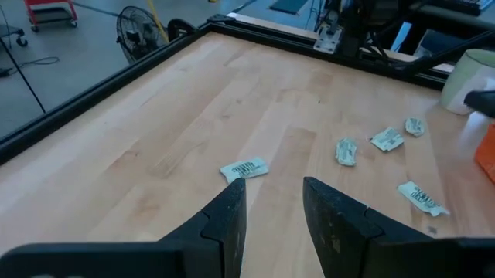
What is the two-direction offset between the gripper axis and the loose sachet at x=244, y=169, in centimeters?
Move the gripper 1.8 cm left and 9.5 cm down.

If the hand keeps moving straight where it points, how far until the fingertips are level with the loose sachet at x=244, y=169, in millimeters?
207 mm from the fingertips.

